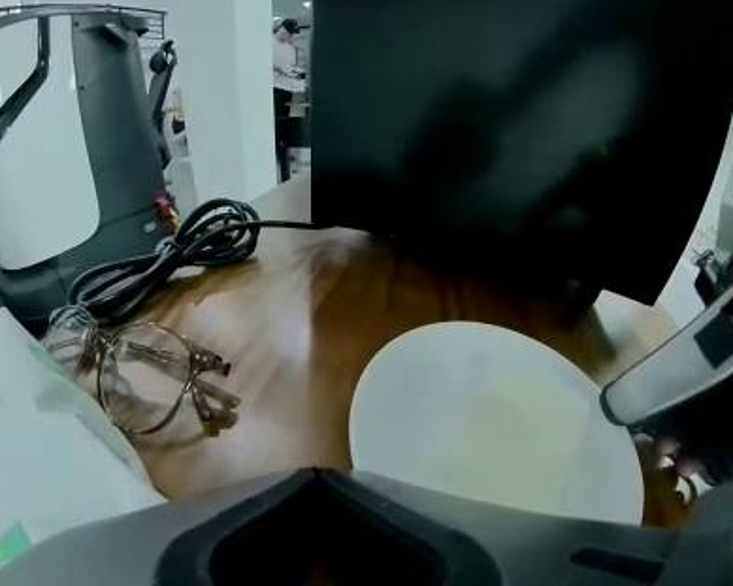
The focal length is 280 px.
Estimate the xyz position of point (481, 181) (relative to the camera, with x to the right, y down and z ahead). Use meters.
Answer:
(0.120, -0.116, 0.290)

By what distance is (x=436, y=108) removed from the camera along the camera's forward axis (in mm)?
257

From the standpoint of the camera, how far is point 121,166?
84.8 cm

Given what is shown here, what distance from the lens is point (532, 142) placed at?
0.844 ft

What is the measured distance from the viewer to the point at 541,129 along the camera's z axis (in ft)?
0.812

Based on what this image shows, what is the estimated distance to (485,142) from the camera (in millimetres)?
267

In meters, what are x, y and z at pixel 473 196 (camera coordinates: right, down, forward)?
(0.115, -0.103, 0.300)

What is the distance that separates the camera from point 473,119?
0.844 feet

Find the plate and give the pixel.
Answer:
(492, 417)

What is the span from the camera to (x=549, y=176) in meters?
0.271

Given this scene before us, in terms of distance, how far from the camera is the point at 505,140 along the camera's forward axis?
26.2 cm
